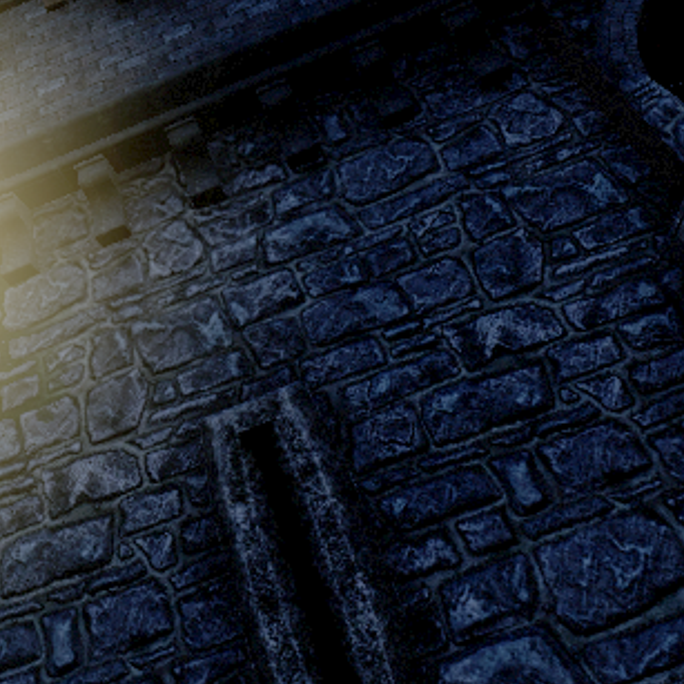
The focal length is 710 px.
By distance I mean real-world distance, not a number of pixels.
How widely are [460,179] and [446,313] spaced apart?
4.34 ft

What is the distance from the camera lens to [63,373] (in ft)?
20.5

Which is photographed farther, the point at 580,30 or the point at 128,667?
the point at 580,30

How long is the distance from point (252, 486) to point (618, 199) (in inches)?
149

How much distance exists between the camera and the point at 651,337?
5771mm

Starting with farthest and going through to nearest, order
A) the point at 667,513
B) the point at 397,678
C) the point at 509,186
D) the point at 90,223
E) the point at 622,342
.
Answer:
the point at 90,223
the point at 509,186
the point at 622,342
the point at 667,513
the point at 397,678

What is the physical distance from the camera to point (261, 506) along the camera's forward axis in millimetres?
5433

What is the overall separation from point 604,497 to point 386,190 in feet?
9.75

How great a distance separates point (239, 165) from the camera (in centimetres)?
688

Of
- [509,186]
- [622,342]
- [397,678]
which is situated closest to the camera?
[397,678]

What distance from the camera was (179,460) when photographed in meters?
5.84

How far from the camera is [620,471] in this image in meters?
5.46

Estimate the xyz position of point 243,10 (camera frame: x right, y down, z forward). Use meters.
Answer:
(-1.04, -3.55, 7.08)

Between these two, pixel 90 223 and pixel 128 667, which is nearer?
pixel 128 667

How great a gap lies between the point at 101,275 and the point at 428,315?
307cm

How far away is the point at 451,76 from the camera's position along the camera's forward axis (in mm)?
6959

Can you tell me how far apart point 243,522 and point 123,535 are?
3.43 ft

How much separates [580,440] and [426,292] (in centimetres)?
155

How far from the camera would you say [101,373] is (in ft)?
20.4

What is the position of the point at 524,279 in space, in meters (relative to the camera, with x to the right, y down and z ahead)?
(1.44, -0.55, 6.06)

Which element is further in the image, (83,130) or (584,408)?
(83,130)

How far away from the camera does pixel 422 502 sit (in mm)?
5525

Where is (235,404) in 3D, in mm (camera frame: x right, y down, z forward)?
(-906, 480, 5962)
